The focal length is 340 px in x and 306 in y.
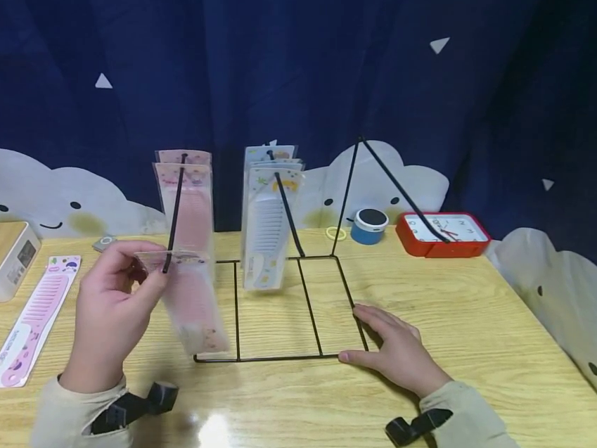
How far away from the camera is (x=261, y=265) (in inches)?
19.53

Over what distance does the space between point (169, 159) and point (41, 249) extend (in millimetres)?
423

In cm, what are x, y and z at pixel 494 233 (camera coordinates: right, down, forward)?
(35.6, 2.0, 68.5)

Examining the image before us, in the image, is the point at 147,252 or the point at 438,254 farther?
the point at 438,254

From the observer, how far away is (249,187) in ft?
1.27

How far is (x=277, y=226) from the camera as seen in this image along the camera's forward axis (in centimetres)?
43.9

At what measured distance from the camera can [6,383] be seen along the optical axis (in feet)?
1.31

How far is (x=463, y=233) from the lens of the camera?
709mm

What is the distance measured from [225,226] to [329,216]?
0.21 m

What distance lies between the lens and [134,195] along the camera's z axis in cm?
58.2

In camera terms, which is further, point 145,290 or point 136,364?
point 136,364

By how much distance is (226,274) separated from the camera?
59.1 centimetres

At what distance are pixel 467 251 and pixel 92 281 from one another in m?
0.64

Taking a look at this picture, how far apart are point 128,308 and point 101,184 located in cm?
38.9

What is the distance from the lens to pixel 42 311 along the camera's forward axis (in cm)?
48.8

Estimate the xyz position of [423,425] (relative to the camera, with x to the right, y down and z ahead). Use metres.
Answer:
(0.143, 0.260, 0.409)

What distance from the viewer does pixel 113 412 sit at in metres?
0.26

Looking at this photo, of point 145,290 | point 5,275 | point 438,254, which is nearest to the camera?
point 145,290

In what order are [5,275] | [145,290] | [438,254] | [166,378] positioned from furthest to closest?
[438,254] → [5,275] → [166,378] → [145,290]

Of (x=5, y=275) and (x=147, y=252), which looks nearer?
(x=147, y=252)

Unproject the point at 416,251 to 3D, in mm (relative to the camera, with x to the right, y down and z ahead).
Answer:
(219, 58, 677)

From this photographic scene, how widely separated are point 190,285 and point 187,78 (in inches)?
12.28

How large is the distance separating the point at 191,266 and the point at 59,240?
493 millimetres
